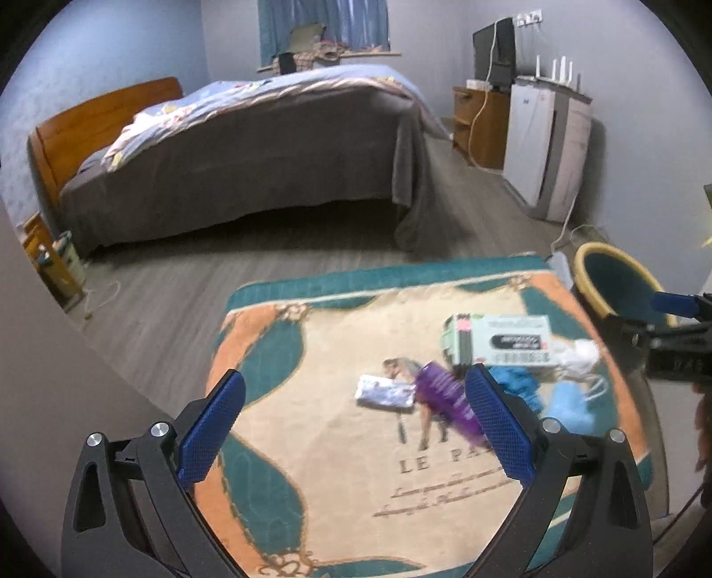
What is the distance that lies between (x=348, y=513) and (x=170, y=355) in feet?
2.12

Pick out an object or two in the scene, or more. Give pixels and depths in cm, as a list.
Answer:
- wooden stand [480, 125]: 125.4 cm
- white cabinet [547, 146]: 75.2 cm
- purple tube [445, 396]: 24.0 cm
- bed [248, 151]: 71.9 cm
- carton [503, 343]: 27.2 cm

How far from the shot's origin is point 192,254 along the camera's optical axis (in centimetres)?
91.8

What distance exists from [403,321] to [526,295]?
7.36 inches

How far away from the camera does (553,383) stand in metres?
0.24

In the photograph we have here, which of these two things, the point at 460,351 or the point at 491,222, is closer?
the point at 460,351

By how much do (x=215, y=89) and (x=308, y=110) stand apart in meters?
1.71

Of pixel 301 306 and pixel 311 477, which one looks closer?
pixel 311 477

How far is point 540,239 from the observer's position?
33.77 inches

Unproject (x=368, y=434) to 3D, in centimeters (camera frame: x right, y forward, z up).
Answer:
(1.1, 23.8, -13.5)

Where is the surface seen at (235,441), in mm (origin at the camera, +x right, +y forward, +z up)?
(-123, 229, -150)

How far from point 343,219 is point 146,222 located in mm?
870

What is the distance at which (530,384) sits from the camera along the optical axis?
22.6 cm

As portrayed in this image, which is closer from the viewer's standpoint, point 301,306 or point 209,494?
point 209,494

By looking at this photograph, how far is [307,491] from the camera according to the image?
0.20 metres

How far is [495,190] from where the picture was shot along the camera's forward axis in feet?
3.85

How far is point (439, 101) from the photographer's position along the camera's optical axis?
246.4 cm

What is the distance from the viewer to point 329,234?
0.92m
